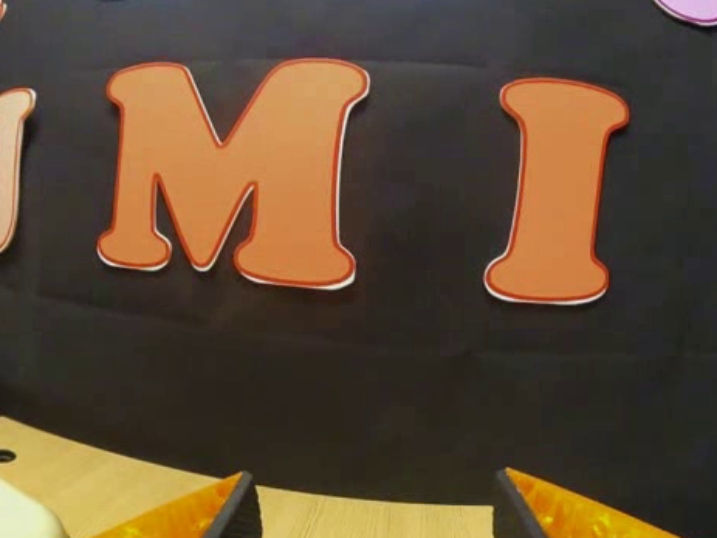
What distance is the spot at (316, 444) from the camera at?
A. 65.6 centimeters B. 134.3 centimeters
A
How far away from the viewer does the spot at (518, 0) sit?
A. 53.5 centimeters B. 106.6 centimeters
A
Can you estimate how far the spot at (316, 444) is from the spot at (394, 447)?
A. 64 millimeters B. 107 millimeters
B
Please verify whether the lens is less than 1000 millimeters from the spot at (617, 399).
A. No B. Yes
B
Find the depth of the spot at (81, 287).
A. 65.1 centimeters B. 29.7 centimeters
A
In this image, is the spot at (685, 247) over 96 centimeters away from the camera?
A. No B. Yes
A
